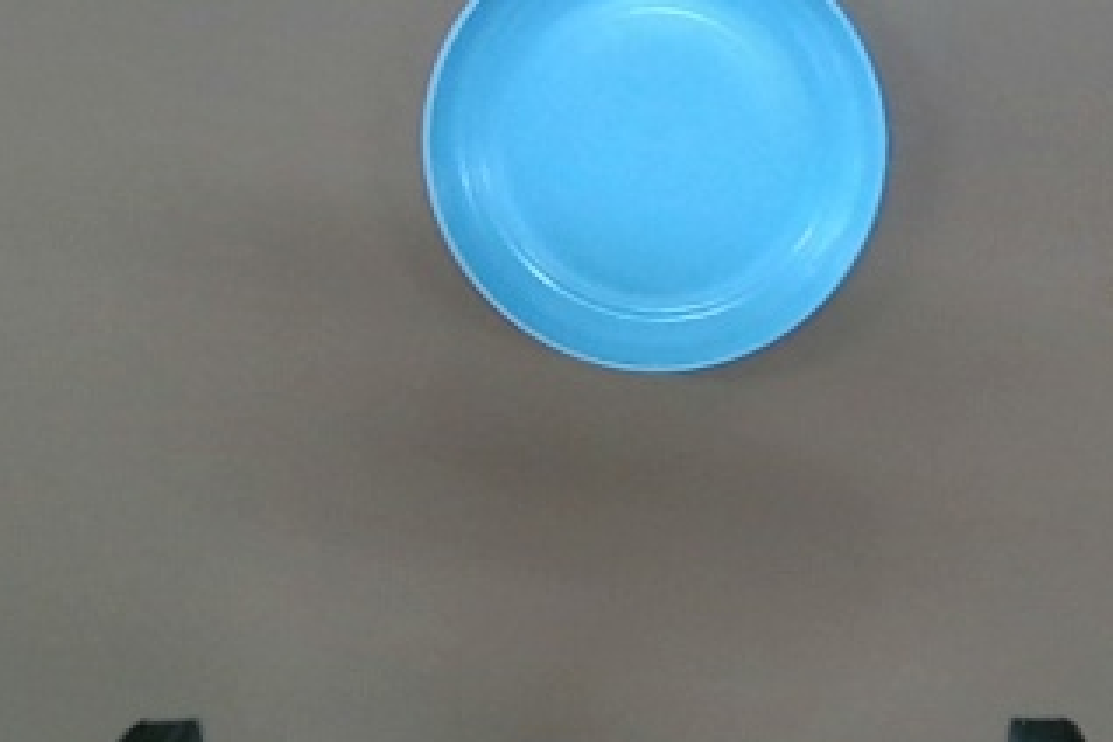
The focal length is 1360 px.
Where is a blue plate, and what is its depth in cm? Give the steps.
Position in the image: (652, 131)
Edges: (425, 143), (883, 143)
Apparent span = 883 - 425 = 458 px
Physical span ≈ 19.6 cm
Depth = focal length · physical span / apparent span = 1360 · 19.6 / 458 = 58.2 cm
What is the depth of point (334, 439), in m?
0.635
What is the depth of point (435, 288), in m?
0.619
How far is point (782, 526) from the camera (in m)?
0.639
